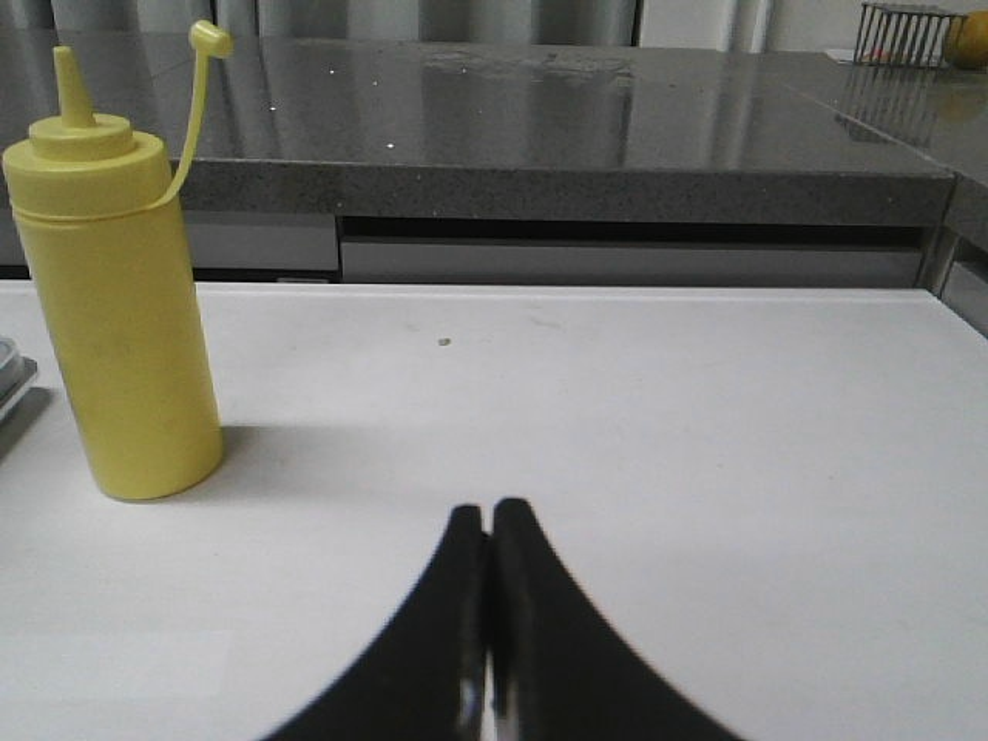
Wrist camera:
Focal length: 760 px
left or right from the fingertips to the yellow bottle - left
the yellow bottle vertical alignment error from the tool axis, hand camera - 0.7 in up
gripper approach offset of the yellow bottle - 7.8 in
